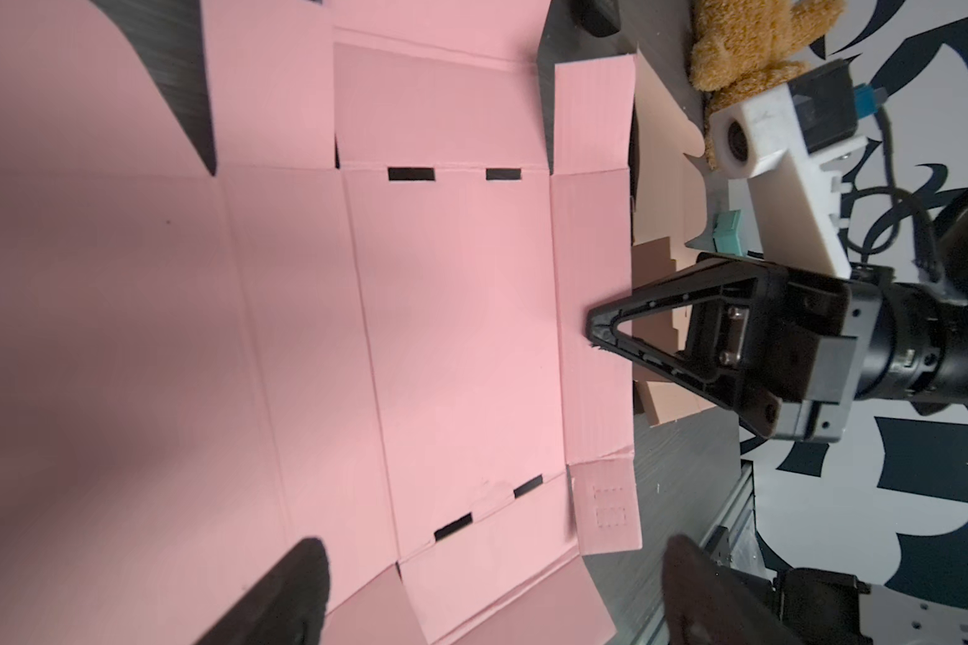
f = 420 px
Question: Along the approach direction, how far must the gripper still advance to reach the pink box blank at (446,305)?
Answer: 104 mm

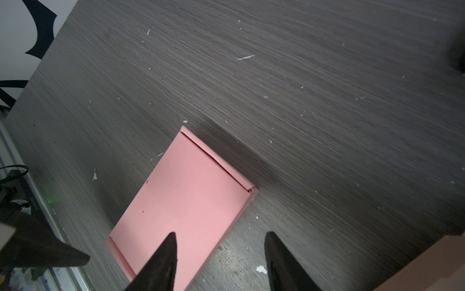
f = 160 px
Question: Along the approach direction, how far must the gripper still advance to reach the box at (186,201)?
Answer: 66 mm

